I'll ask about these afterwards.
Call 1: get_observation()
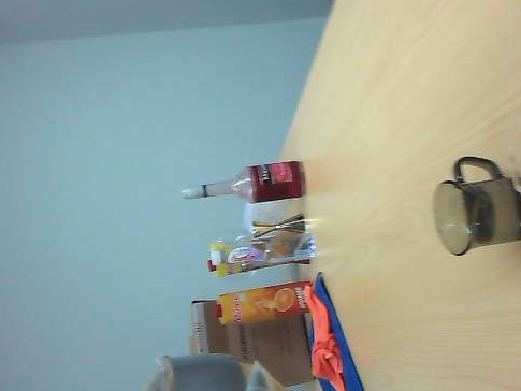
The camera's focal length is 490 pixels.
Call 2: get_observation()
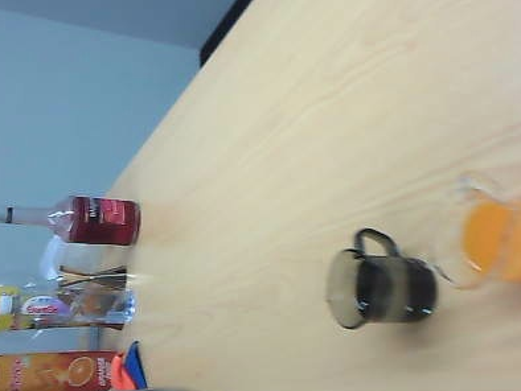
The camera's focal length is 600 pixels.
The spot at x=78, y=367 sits 3.9 feet from the camera.
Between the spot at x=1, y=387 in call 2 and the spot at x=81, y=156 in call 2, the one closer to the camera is the spot at x=1, y=387 in call 2.
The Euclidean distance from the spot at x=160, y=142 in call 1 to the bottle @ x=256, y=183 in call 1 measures 4.8 feet.
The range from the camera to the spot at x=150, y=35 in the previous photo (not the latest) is 8.8 feet.
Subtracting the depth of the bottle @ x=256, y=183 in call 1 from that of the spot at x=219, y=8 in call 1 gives 4.7 feet.
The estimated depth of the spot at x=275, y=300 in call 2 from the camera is 2.2 feet.
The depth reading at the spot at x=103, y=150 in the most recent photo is 8.4 feet.
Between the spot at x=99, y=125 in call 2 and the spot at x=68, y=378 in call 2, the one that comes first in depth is the spot at x=68, y=378 in call 2.
